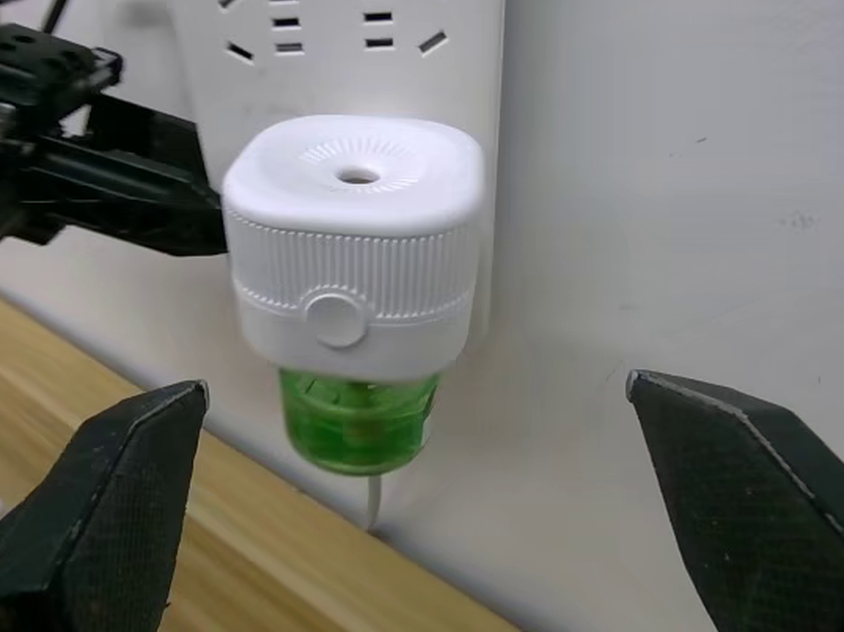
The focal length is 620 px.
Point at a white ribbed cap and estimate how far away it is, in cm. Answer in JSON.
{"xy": [352, 213], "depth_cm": 11.5}
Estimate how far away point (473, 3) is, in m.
0.154
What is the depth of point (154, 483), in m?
0.079
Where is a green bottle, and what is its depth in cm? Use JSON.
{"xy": [352, 428], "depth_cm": 16.4}
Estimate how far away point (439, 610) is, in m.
0.327
